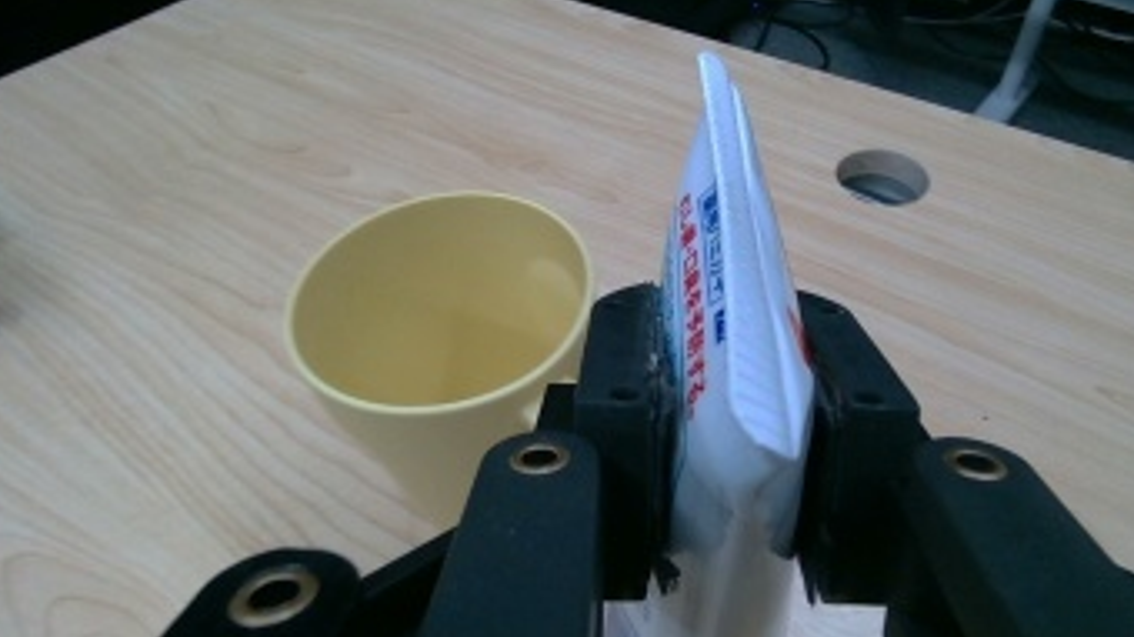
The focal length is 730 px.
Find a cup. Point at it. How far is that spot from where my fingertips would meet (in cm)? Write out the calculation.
Where the fingertips would meet: at (712, 365), depth ≈ 11.2 cm
Cup: at (441, 295), depth ≈ 25.5 cm
Forward = object depth − fingertip depth = 25.5 − 11.2 = 14.3 cm
Right of the fingertips ≈ -8.4 cm
Down from the fingertips ≈ -1.6 cm
Straight-line distance = √(forward² + right² + down²) = √(14.3² + (-8.4)² + (-1.6)²) = 16.7 cm
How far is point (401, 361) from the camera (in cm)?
25.6
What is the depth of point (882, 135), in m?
0.42
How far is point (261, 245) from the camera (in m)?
0.37
